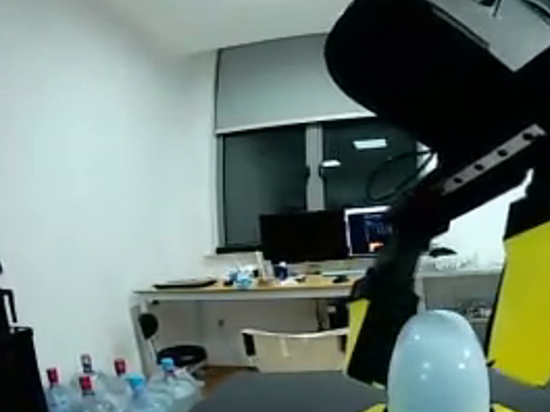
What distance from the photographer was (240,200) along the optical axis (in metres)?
3.366

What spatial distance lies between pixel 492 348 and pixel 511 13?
15.1 cm

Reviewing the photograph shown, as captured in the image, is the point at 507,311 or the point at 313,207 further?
the point at 313,207

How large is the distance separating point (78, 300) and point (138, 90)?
55.75 inches

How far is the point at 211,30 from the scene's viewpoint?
118.61 inches

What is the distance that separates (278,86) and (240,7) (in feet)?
2.489

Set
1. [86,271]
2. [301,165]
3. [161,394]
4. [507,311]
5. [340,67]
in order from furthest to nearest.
1. [301,165]
2. [86,271]
3. [161,394]
4. [340,67]
5. [507,311]

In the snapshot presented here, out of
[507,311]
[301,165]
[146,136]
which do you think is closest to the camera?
[507,311]

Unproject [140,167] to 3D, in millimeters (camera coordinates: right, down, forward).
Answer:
(-934, -264, 2898)

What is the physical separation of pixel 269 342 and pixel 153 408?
1.868 feet

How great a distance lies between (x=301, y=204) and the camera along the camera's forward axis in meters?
3.213

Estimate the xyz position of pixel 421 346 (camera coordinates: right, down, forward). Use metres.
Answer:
(0.033, 0.033, 0.095)

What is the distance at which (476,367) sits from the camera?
91mm

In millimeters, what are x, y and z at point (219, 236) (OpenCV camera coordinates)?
(-425, 218, 3324)

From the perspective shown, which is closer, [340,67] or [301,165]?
[340,67]

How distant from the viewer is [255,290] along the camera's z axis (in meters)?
2.321

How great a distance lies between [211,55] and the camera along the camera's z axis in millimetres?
3483

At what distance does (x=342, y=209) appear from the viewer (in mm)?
2800

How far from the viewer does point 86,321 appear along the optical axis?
2237 millimetres

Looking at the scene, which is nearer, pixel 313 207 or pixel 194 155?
pixel 313 207

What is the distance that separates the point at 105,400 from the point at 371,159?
7.636ft

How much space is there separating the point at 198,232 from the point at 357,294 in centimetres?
319.7

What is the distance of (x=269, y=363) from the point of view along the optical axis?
1544 millimetres
